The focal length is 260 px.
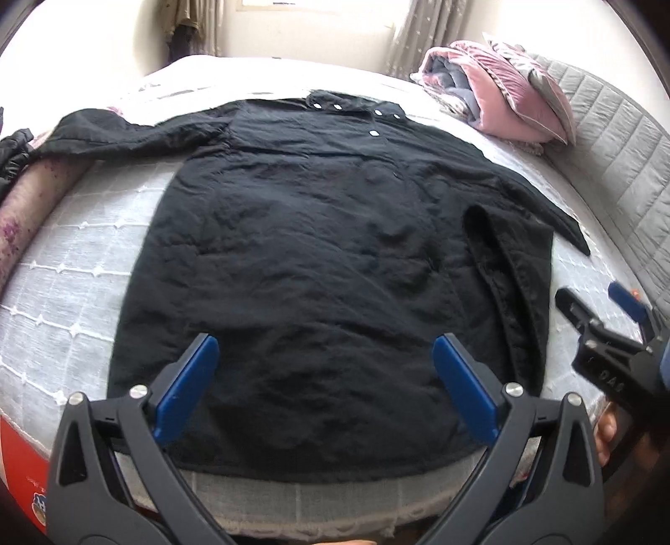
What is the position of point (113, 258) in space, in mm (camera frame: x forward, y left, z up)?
(238, 257, 10)

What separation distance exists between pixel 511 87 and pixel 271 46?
190.6 cm

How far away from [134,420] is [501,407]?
0.364 feet

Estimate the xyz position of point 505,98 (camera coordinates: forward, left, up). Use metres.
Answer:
(0.637, -0.684, 0.630)

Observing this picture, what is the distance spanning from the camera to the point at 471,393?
7.8 centimetres

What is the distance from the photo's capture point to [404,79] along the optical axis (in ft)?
5.671

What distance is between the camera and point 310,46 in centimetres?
160.4

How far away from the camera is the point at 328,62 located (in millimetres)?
1727

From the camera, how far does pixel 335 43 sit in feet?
5.227

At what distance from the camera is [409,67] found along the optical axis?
5.415ft

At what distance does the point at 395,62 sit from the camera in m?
1.635

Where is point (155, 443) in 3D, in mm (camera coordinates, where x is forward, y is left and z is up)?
(42, 42, -44)

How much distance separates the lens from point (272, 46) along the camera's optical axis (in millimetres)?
1560

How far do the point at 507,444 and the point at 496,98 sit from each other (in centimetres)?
109.4

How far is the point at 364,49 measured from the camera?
1.632 m
